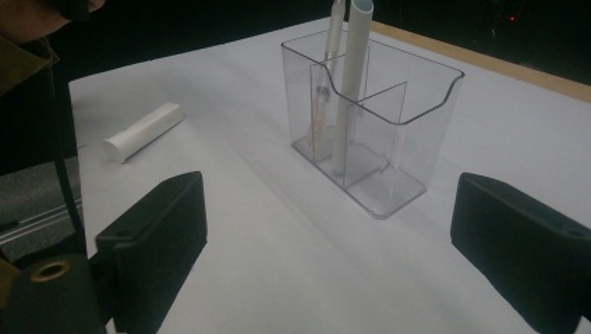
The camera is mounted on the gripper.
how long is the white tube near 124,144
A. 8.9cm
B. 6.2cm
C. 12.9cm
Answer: A
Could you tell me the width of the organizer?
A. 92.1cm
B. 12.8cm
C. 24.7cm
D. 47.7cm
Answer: B
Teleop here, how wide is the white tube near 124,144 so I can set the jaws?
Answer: 2.3cm
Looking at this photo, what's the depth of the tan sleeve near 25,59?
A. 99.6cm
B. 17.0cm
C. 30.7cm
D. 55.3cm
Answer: C
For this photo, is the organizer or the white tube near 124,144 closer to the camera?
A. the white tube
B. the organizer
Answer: B
